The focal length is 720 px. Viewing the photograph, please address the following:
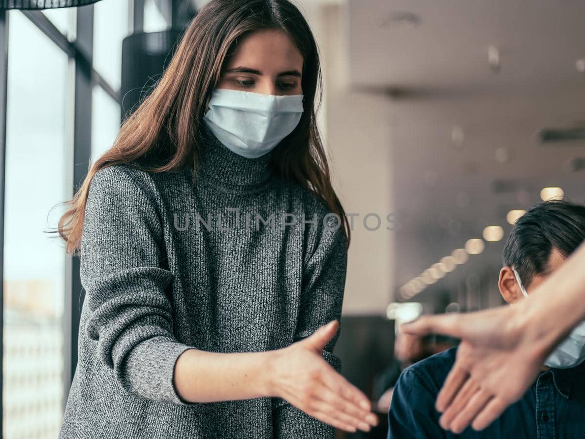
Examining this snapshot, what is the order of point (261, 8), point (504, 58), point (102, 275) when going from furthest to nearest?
point (504, 58) → point (261, 8) → point (102, 275)

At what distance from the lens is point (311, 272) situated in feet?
4.27

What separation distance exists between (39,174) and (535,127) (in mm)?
6546

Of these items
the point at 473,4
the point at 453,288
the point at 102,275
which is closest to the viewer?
the point at 102,275

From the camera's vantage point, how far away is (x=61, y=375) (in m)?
3.00

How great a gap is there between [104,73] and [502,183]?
323 inches

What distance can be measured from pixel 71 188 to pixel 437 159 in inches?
268

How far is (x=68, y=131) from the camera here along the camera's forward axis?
300cm

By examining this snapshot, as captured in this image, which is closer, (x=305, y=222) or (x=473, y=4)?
(x=305, y=222)

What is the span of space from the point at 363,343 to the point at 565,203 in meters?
5.84

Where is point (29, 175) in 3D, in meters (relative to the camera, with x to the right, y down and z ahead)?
(-0.92, -0.15, 2.51)

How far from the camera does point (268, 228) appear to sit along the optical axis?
1307 mm

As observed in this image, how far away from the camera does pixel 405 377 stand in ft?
4.62

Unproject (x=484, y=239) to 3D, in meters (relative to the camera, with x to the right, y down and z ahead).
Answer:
(4.14, 0.43, 15.64)

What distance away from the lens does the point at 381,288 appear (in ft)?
22.7

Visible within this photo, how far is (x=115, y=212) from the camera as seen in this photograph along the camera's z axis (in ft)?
3.62

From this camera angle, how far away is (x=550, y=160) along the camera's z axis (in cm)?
930

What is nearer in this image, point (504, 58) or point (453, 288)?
point (504, 58)

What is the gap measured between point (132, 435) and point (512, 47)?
5284 mm

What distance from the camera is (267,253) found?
1274mm

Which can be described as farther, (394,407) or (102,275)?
(394,407)

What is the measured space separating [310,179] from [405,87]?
18.5 feet

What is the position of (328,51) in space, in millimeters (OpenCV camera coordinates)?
(315, -1474, 6363)
